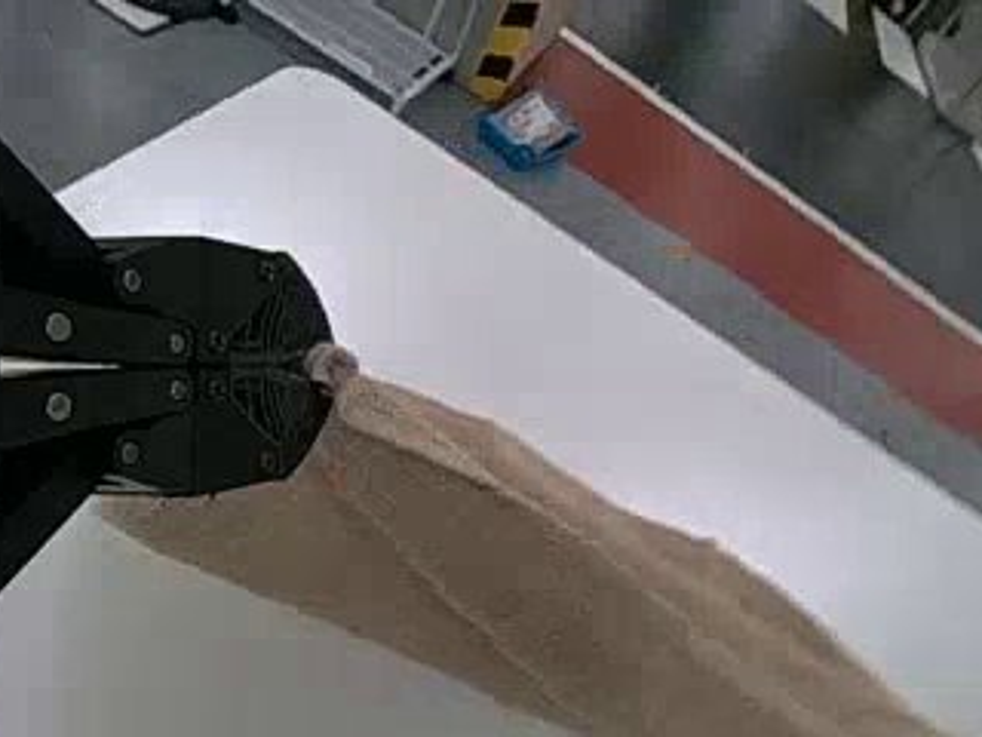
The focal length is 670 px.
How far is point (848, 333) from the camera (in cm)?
258.2
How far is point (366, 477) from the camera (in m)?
0.370
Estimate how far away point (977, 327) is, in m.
3.320
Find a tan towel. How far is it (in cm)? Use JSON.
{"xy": [428, 538], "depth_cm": 37.0}
